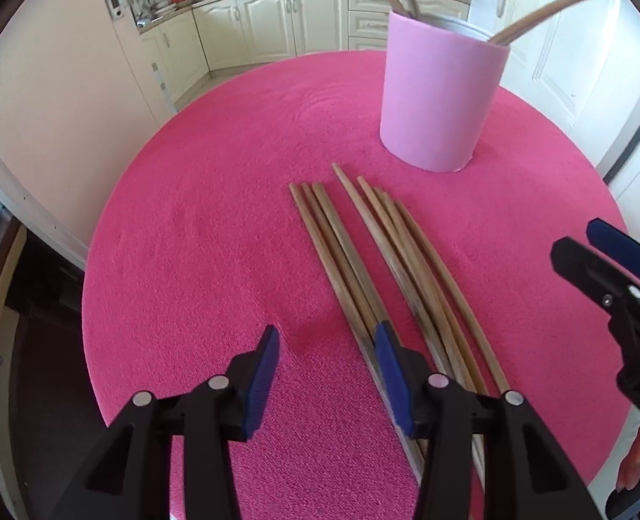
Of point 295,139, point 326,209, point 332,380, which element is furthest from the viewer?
point 295,139

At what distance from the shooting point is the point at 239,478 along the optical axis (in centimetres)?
10.1

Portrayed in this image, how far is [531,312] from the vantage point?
0.132 metres

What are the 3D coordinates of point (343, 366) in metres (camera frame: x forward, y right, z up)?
(0.130, 0.012, -0.055)

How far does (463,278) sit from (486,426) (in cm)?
10.3

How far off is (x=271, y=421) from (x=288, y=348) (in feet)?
0.134

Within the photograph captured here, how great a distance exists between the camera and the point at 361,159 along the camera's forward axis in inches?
7.74

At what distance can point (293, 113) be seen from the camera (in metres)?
0.234

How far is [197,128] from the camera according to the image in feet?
0.781

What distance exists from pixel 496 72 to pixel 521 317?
15.6 cm

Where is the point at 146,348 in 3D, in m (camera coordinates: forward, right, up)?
(0.137, -0.111, -0.055)

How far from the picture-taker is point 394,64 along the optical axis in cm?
14.1

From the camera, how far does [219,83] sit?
177.3cm

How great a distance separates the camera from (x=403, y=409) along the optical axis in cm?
7.2

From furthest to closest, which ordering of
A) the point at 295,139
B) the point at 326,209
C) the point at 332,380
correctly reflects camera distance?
the point at 295,139
the point at 326,209
the point at 332,380

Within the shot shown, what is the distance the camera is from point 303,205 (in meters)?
0.172

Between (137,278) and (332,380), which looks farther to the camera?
(137,278)

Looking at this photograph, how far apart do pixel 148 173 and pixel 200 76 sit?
89.71 inches

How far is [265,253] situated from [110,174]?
1.012 feet

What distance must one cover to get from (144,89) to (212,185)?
305 millimetres

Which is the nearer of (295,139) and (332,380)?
(332,380)

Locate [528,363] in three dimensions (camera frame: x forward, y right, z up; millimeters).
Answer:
(117, 127, -63)

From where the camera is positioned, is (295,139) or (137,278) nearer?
(137,278)
